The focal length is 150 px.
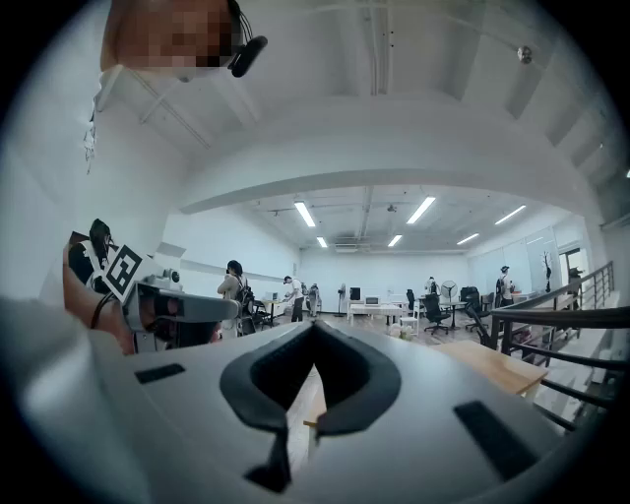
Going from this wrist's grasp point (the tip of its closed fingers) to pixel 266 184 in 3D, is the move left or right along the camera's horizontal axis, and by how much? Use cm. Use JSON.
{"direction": "left", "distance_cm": 44.5}

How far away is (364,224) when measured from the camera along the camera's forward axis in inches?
193.82

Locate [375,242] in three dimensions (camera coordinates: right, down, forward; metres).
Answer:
(2.374, -0.264, 5.563)

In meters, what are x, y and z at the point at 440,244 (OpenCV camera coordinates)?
(5.292, -0.201, 5.149)

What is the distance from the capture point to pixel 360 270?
5765 millimetres

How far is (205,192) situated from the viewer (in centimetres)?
147.7

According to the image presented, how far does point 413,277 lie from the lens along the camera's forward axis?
5311 mm

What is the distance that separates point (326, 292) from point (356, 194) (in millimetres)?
3968

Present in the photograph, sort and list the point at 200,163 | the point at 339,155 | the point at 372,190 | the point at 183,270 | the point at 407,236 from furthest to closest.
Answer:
the point at 407,236 → the point at 372,190 → the point at 183,270 → the point at 200,163 → the point at 339,155

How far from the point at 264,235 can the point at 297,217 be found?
1.149m

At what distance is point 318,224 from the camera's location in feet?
16.770

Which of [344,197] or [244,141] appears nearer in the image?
[244,141]

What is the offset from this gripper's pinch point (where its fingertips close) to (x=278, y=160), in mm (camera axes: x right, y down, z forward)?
(-350, -907, 1176)

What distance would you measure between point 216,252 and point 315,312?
13.610ft

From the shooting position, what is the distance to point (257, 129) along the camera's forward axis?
148.5cm

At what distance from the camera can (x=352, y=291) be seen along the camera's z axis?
17.089ft

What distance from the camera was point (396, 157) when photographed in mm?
1026

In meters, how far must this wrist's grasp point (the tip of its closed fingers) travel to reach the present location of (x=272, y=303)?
4.458

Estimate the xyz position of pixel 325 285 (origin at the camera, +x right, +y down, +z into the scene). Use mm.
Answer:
(417, 1493, 5909)

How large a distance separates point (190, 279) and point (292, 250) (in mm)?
4035

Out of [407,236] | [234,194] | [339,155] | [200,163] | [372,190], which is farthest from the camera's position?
[407,236]

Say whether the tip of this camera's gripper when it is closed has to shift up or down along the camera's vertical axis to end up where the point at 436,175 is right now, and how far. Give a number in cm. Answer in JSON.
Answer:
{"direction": "up", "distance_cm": 68.7}

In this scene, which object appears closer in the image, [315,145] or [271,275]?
[315,145]

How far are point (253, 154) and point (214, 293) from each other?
2.633 meters

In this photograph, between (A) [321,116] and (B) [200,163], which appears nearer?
(A) [321,116]

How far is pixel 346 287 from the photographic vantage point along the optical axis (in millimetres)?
5731

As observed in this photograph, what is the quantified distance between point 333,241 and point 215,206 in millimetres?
4679
